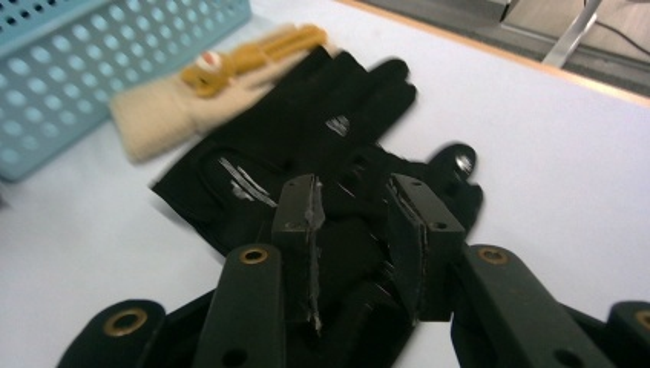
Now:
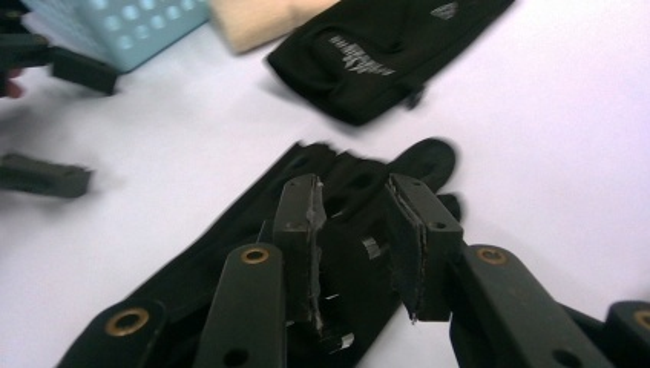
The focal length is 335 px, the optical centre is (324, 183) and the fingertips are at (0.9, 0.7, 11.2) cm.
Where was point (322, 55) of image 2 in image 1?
[210, 181]
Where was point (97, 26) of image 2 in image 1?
out of view
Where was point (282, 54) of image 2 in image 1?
[172, 178]
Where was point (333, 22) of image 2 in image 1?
[224, 142]
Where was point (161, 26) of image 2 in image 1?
[54, 134]
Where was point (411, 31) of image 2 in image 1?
[307, 146]
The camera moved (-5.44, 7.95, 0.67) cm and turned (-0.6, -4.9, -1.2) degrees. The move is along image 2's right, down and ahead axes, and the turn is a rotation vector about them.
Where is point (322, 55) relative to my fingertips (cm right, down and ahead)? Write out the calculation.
Match in image 1: (210, 181)
Lens distortion: small
Without the rotation = (210, 181) rotated by (0.6, 4.9, 1.2) degrees = (241, 176)
Parallax in y = 176 - 55 = 121 px
Pixels from centre = 176 - 183 = -7 px
Depth = (focal length * move down - pixels from centre * move ahead) / parallax = (335 * 7.95 - (-7) * 0.67) / 121 = (2663.25 - (-4.69)) / 121 = 2667.94 / 121 = 22.0 cm
Right of the camera = (x - centre x) * depth / focal length = (322 - 324) * 22.0 / 335 = -0.1 cm
Down from the camera = (y - centre y) * depth / focal length = (55 - 183) * 22.0 / 335 = -8.4 cm
From the fingertips = (right, down, depth) - fingertips = (-0.1, -8.4, 22.0) - (0.9, 0.7, 11.2) = (-1.0, -9.1, 10.8) cm
Between the fingers? no
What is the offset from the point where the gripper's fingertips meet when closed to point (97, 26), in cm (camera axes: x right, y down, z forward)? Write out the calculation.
Match in image 1: out of view, so can't triangulate
Depth ~ 23.1 cm
Right of the camera ~ -15.9 cm
Down from the camera ~ -11.0 cm
From the fingertips = (right, down, depth) - fingertips = (-15.9, -11.0, 23.1) - (0.9, 0.7, 11.2) = (-16.8, -11.7, 11.9) cm
Between the fingers? no
